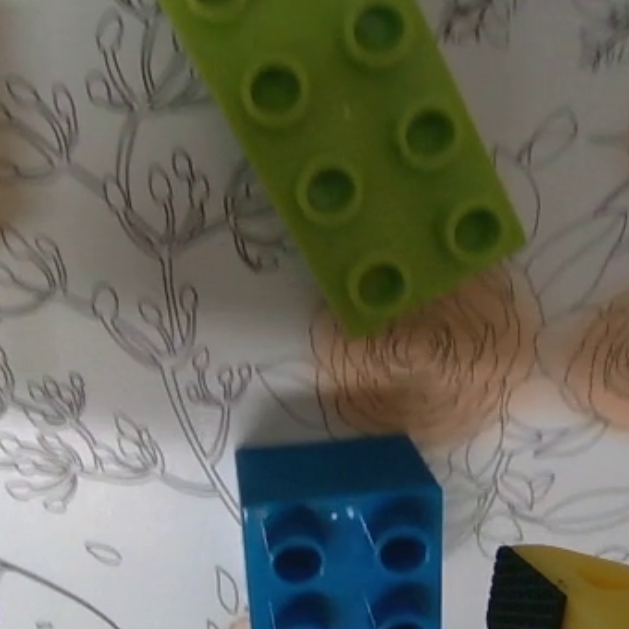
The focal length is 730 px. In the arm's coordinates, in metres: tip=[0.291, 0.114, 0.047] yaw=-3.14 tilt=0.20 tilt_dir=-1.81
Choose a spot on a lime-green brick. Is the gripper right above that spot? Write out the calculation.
Lime-green brick: at (289, 2)
Going straight down, the gripper lands at: (235, 502)
Gap right in the image ≈ 0.008 m
Gap up in the image ≈ 0.073 m
Image right, in the arm's axes = (cos(yaw), sin(yaw)) = (cos(-3.14), sin(-3.14)) = (-1.000, -0.002)
Image up, in the arm's axes = (-sin(yaw), cos(yaw)) = (0.002, -1.000)
Move = gap right × image right + gap up × image up = 0.008 × (-1.000, -0.002) + 0.073 × (0.002, -1.000) = (-0.008, -0.073) m
Goal = tip + move = (0.291, 0.114) + (-0.008, -0.073) = (0.283, 0.041) m
Length of the move = √((-0.008)² + (-0.073)²) = 0.073 m
Lined up (within 0.02 m)? 0.073 ≥ 0.02, so no
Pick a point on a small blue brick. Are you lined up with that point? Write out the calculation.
Small blue brick: at (343, 517)
Going straight down, the gripper lands at: (235, 502)
Gap right in the image ≈ 0.017 m
Gap up in the image ≈ -0.001 m
Image right, in the arm's axes = (cos(yaw), sin(yaw)) = (cos(-3.14), sin(-3.14)) = (-1.000, -0.002)
Image up, in the arm's axes = (-sin(yaw), cos(yaw)) = (0.002, -1.000)
Move = gap right × image right + gap up × image up = 0.017 × (-1.000, -0.002) + (-0.001) × (0.002, -1.000) = (-0.017, 0.001) m
Goal = tip + move = (0.291, 0.114) + (-0.017, 0.001) = (0.274, 0.115) m
Length of the move = √((-0.017)² + 0.001²) = 0.017 m
Lined up (within 0.02 m)? 0.017 < 0.02, so yes
